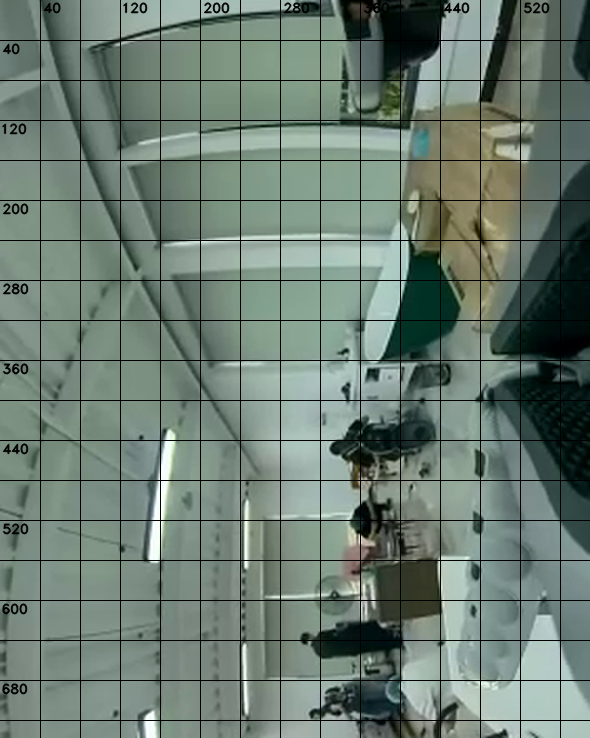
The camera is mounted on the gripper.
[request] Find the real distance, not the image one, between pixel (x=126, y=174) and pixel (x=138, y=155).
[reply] 0.19 m
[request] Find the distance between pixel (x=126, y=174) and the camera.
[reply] Approximately 2.04 m.
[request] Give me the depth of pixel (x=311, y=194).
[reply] Somewhere near 2.28 m.
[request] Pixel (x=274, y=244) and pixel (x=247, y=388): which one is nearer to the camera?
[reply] pixel (x=274, y=244)
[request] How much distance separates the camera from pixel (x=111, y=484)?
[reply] About 2.35 m.
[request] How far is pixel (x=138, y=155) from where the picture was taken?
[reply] The camera is 1.94 m from pixel (x=138, y=155).
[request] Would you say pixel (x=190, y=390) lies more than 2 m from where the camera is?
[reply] Yes
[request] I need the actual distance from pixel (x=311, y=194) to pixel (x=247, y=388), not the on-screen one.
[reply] roughly 2.60 m
